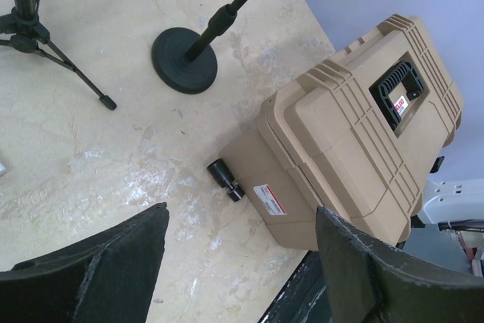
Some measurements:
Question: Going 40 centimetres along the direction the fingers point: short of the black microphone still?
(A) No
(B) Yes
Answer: (A)

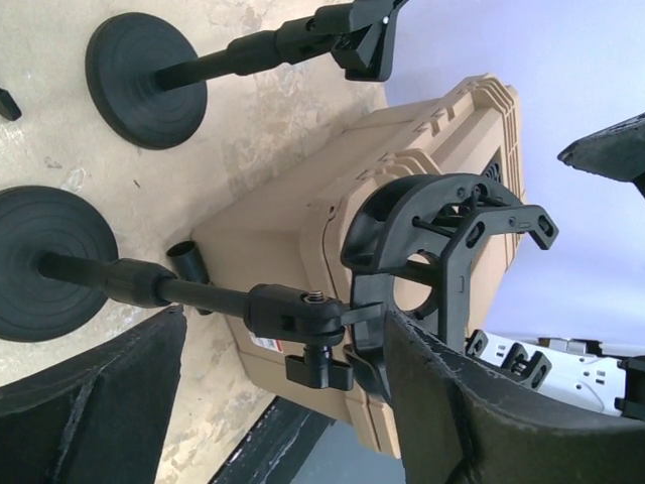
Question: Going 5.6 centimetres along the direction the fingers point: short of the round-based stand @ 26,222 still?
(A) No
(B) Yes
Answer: (B)

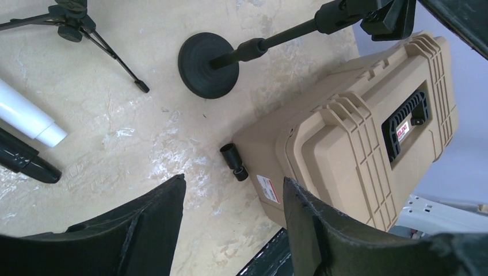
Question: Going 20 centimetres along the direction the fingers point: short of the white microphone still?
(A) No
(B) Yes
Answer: (A)

